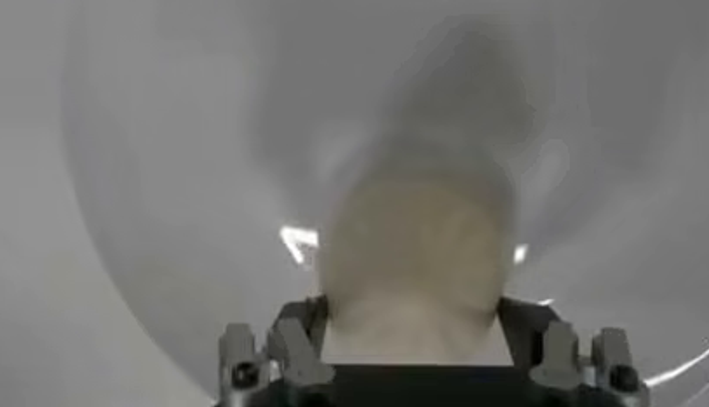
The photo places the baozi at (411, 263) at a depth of 9.2 inches.
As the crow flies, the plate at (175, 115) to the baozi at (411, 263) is 4.6 inches.
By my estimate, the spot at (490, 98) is 9.3 inches from the camera.
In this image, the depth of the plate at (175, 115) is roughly 9.6 inches.
